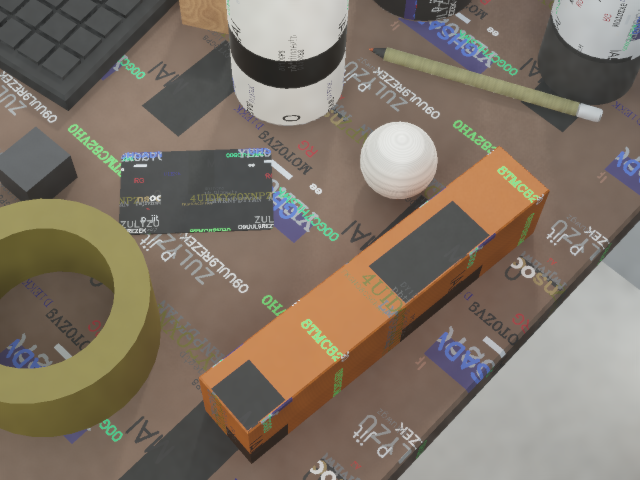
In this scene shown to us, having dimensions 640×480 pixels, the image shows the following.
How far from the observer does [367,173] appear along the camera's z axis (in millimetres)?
598

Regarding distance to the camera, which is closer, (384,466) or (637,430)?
(384,466)

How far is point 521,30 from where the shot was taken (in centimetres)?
68.1

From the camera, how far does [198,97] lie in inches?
25.65

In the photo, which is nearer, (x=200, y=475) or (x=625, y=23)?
(x=200, y=475)

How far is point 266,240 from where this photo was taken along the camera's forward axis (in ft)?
1.987

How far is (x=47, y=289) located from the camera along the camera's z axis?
23.18 inches

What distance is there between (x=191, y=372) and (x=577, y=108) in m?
0.273

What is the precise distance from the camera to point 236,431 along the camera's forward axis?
0.523 metres

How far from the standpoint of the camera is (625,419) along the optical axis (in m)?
1.412

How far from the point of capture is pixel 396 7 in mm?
672

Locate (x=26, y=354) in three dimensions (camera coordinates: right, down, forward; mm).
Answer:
(-153, 60, 570)

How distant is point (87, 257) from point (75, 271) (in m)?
0.026

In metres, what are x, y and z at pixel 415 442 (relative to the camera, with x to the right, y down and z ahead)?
(0.048, 0.102, 0.552)

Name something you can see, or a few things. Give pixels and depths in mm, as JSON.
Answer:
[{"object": "block", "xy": [36, 167], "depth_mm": 599}, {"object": "card", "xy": [196, 191], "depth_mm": 619}]

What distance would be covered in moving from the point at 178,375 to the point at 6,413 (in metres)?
0.089

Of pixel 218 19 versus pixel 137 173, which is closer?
pixel 137 173

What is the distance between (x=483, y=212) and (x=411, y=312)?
64 millimetres
